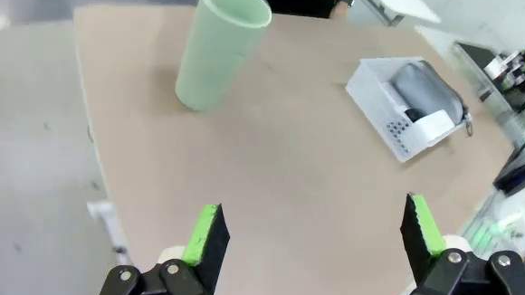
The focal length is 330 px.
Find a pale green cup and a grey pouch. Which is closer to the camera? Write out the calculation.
Pale green cup: at (214, 64), depth: about 38.4 cm
Grey pouch: at (425, 91), depth: about 72.0 cm
Depths: 38.4 < 72.0
Closer: pale green cup
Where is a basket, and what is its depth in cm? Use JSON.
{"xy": [368, 87], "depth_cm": 61.4}
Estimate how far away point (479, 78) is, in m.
1.780
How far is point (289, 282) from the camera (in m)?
0.345
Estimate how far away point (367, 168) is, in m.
0.537
